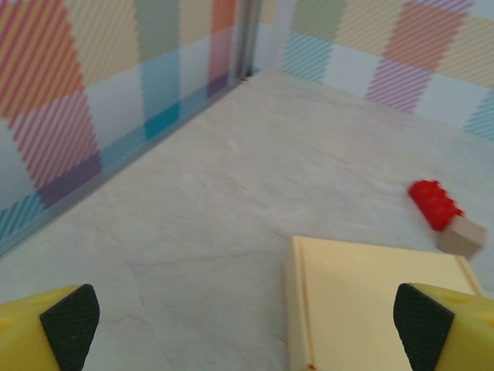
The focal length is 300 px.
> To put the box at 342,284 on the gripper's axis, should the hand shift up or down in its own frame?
For pointing at the box at 342,284, the required vertical shift in the end effector's frame is down.
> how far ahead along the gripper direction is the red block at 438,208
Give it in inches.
8.8 in.
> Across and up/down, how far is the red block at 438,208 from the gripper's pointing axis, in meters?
It's 0.220 m to the right and 0.098 m down.
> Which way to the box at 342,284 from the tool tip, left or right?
Right.
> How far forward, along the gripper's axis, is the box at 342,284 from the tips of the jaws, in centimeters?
Roughly 10.2 cm ahead of the tips.
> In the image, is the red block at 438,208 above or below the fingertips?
The red block at 438,208 appears above the fingertips in the image.
